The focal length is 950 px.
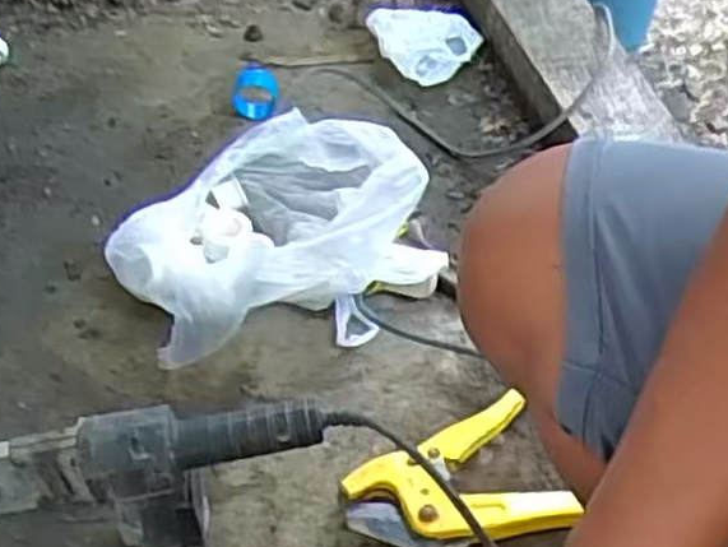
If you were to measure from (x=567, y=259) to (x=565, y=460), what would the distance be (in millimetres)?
98

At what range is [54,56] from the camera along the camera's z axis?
115.7 cm

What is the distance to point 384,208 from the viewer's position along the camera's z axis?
800 mm

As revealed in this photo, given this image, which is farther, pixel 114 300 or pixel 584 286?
pixel 114 300

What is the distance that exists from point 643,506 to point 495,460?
439 millimetres

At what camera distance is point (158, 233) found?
86.0cm

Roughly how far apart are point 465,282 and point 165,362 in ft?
1.392

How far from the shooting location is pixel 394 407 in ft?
2.636

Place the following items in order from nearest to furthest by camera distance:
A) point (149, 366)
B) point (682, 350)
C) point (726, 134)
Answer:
point (682, 350) < point (149, 366) < point (726, 134)

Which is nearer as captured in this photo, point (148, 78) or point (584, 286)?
point (584, 286)

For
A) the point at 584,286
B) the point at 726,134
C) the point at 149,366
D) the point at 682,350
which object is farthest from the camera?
the point at 726,134

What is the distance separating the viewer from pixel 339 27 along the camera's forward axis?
47.90 inches

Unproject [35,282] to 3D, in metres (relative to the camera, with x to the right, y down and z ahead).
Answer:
(-0.306, 0.009, 0.895)

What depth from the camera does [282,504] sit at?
0.735 metres

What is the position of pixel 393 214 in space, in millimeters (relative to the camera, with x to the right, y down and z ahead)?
(24, -49, 793)

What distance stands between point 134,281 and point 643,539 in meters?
0.598

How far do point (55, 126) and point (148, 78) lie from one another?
0.129 m

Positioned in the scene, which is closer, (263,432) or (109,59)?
(263,432)

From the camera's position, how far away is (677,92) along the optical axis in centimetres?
162.5

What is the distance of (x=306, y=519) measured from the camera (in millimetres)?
725

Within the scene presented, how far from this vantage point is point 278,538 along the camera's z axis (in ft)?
2.341

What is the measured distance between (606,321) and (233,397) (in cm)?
47.0

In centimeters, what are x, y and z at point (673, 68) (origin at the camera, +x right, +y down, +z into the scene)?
(54.3, -36.0, 167.1)
